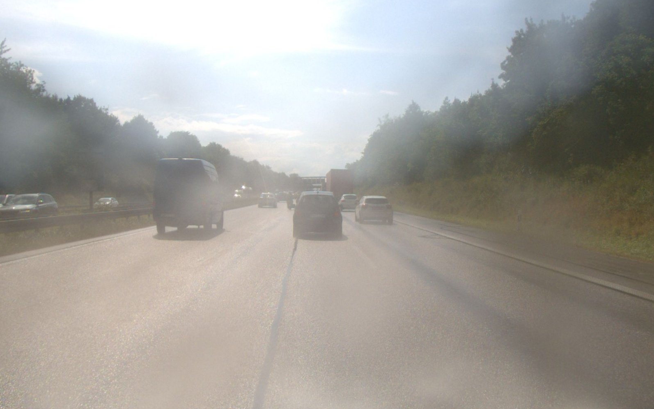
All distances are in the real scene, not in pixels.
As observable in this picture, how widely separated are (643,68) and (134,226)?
77.8 feet

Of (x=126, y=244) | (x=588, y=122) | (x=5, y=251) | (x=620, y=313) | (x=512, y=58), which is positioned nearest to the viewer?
(x=620, y=313)

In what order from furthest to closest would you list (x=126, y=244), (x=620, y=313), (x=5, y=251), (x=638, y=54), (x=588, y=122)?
(x=588, y=122) → (x=638, y=54) → (x=126, y=244) → (x=5, y=251) → (x=620, y=313)

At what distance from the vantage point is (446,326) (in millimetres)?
7683

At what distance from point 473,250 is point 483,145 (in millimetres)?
47878

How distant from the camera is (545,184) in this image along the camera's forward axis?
38.5 metres

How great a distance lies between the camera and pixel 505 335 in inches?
287

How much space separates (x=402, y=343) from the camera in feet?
22.1

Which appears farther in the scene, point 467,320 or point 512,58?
point 512,58

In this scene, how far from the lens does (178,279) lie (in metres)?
11.7

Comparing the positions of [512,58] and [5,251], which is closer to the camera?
[5,251]

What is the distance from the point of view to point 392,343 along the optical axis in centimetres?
670

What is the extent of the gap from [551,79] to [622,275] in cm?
3544

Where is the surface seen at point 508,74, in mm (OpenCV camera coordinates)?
(12961, -8824, 47233)

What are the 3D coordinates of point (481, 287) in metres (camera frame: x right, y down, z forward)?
(2.56, 1.31, 10.99)

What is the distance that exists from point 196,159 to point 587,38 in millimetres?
27441

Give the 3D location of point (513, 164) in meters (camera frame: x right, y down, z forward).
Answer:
(13.61, -2.75, 48.38)

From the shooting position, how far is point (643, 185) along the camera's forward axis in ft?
85.7

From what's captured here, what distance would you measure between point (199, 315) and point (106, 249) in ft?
32.6

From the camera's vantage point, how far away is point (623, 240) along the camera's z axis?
74.2 feet

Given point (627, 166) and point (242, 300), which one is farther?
point (627, 166)

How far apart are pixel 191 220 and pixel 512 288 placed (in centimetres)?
1419

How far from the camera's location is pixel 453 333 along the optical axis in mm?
7344
